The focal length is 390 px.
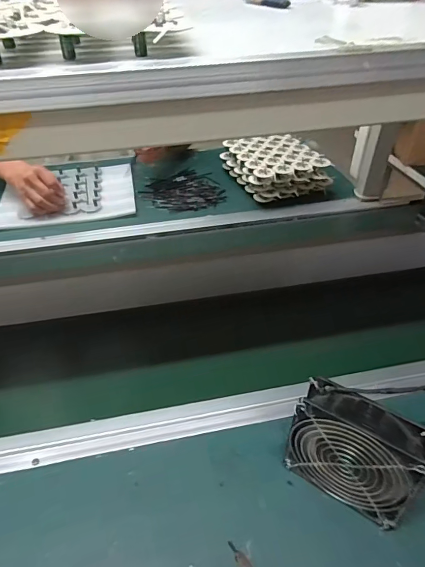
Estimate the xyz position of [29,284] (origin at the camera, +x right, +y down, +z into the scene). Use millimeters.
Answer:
(-322, 2, 672)

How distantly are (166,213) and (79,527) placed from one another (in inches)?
25.25

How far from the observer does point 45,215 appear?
33.58 inches

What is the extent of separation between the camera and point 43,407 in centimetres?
63.1

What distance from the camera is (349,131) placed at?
1.005 meters

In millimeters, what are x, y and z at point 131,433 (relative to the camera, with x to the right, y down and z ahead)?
(-105, 192, 495)

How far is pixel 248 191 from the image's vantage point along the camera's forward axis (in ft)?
3.051

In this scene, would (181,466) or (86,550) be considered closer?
(86,550)

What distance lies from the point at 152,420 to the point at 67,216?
1.732ft

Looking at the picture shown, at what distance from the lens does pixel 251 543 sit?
0.388 meters

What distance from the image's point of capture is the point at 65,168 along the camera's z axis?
3.355 ft

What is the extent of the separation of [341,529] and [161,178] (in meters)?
0.837

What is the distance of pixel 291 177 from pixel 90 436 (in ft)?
2.193

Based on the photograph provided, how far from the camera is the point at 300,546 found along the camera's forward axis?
39.2cm

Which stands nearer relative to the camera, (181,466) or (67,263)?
(181,466)

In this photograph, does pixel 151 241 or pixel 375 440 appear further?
pixel 151 241

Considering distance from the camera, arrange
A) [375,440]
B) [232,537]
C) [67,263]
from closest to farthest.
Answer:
[375,440], [232,537], [67,263]

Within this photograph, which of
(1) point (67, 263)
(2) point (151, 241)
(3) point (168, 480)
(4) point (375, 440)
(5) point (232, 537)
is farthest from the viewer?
(2) point (151, 241)

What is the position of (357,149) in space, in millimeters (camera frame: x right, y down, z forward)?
(320, -300, 887)

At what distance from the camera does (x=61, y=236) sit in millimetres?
808

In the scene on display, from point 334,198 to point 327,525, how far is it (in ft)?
2.383

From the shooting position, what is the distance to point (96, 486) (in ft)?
1.416

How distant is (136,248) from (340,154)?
2.077 feet
